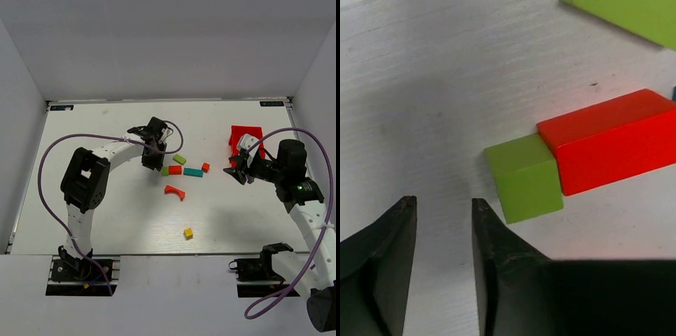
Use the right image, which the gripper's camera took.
Is the red wooden bar at <616, 139> in excess of 4 inches from the lens?
yep
Is point <577, 1> in excess of 2 inches from the lens?
yep
Is the small green wooden cube at <525, 178> in excess of 14 inches from the lens?
nope
